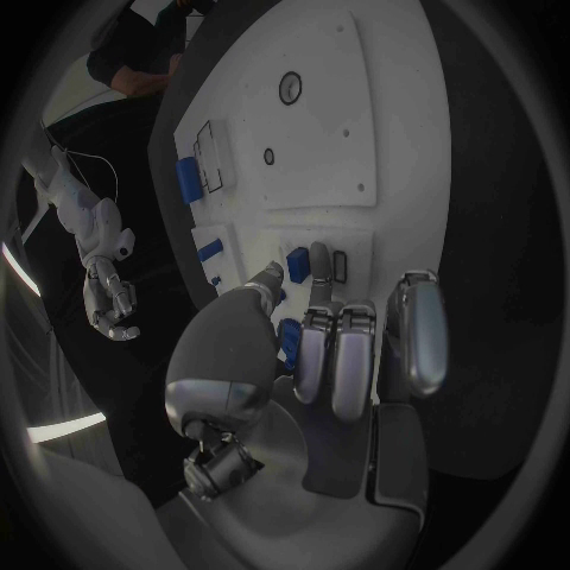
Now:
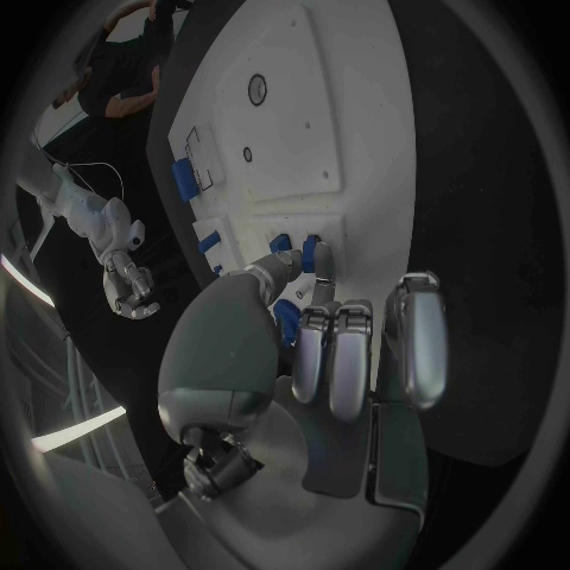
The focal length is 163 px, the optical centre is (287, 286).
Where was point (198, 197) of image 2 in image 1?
[201, 201]
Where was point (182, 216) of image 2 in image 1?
[179, 222]
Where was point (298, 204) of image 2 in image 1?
[322, 217]
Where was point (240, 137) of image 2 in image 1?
[262, 136]
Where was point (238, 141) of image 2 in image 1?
[259, 141]
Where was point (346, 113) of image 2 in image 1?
[386, 128]
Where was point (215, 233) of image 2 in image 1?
[217, 241]
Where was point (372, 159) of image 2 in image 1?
[408, 178]
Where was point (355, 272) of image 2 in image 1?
[378, 293]
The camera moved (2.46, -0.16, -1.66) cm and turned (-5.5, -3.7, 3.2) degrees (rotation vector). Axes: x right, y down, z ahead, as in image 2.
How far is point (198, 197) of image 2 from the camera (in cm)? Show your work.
Same point in image 1: (201, 201)
Lens distortion: too large to triangulate
Depth by eye ≈ 26.5 cm
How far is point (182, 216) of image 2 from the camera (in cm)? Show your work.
Same point in image 1: (179, 222)
Lens distortion: too large to triangulate
Depth by eye ≈ 41.2 cm
